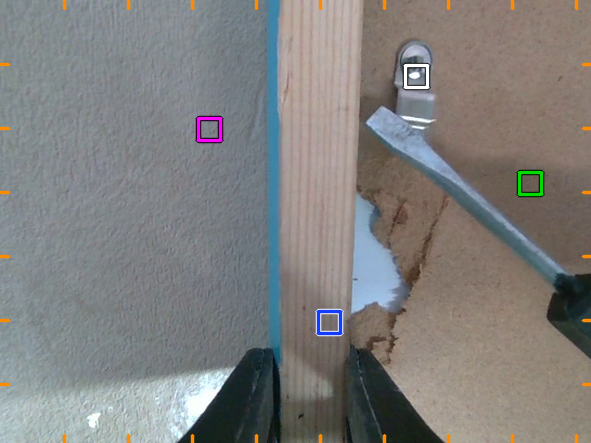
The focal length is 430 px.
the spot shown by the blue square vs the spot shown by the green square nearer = The spot shown by the blue square.
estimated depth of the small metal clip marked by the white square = 92 mm.
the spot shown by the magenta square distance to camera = 89 mm.
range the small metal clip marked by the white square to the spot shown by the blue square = 56 mm.
